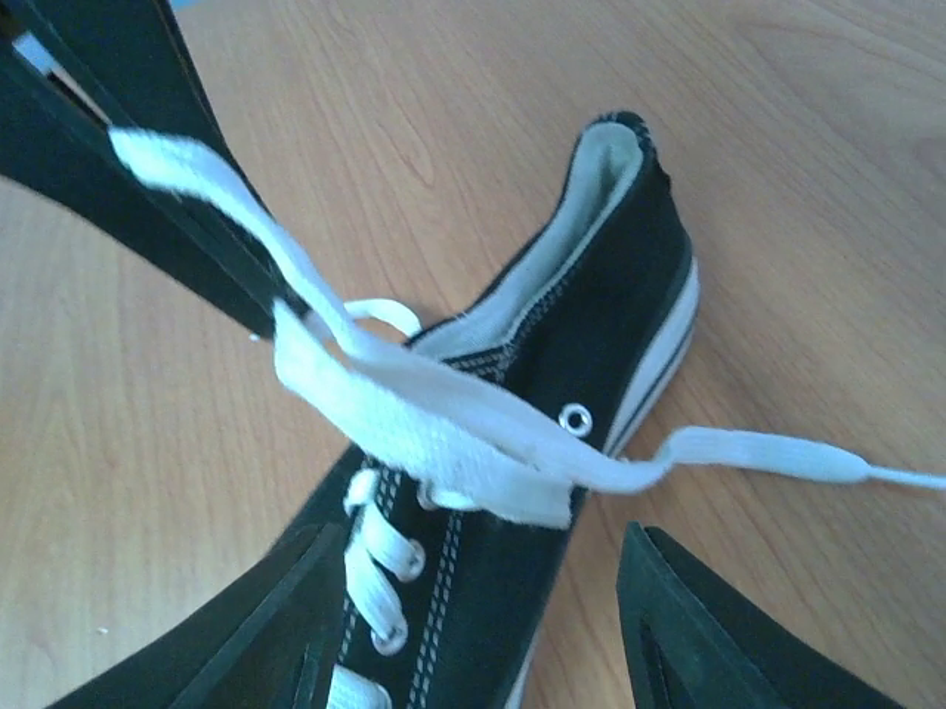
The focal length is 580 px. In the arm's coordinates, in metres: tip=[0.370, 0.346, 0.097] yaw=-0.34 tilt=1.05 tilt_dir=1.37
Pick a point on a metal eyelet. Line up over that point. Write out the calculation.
Metal eyelet: at (577, 420)
Going straight down, the gripper lands at: (533, 616)
Gap right in the picture ≈ 0.015 m
Gap up in the picture ≈ 0.048 m
Picture right, in the arm's axes = (cos(yaw), sin(yaw)) = (cos(-0.34), sin(-0.34)) = (0.943, -0.333)
Picture up, in the arm's axes = (-sin(yaw), cos(yaw)) = (0.333, 0.943)
Move = gap right × picture right + gap up × picture up = 0.015 × (0.943, -0.333) + 0.048 × (0.333, 0.943) = (0.030, 0.040) m
Goal = tip + move = (0.370, 0.346) + (0.030, 0.040) = (0.400, 0.386) m
Length of the move = √(0.030² + 0.040²) = 0.050 m
Lined up before moving (within 0.02 m)? 0.050 ≥ 0.02, so no
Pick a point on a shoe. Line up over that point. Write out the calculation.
Shoe: at (464, 557)
Going straight down, the gripper lands at: (533, 616)
Gap right in the picture ≈ -0.016 m
Gap up in the picture ≈ 0.012 m
Picture right, in the arm's axes = (cos(yaw), sin(yaw)) = (cos(-0.34), sin(-0.34)) = (0.943, -0.333)
Picture up, in the arm's axes = (-sin(yaw), cos(yaw)) = (0.333, 0.943)
Move = gap right × picture right + gap up × picture up = -0.016 × (0.943, -0.333) + 0.012 × (0.333, 0.943) = (-0.011, 0.017) m
Goal = tip + move = (0.370, 0.346) + (-0.011, 0.017) = (0.359, 0.363) m
Length of the move = √((-0.011)² + 0.017²) = 0.02025 m
Lined up before moving (within 0.02 m)? 0.02025 ≥ 0.02, so no
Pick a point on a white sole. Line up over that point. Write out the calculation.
White sole: at (661, 361)
Going straight down, the gripper lands at: (533, 616)
Gap right in the picture ≈ 0.042 m
Gap up in the picture ≈ 0.074 m
Picture right, in the arm's axes = (cos(yaw), sin(yaw)) = (cos(-0.34), sin(-0.34)) = (0.943, -0.333)
Picture up, in the arm's axes = (-sin(yaw), cos(yaw)) = (0.333, 0.943)
Move = gap right × picture right + gap up × picture up = 0.042 × (0.943, -0.333) + 0.074 × (0.333, 0.943) = (0.064, 0.056) m
Goal = tip + move = (0.370, 0.346) + (0.064, 0.056) = (0.434, 0.402) m
Length of the move = √(0.064² + 0.056²) = 0.085 m
Lined up before moving (within 0.02 m)? 0.085 ≥ 0.02, so no
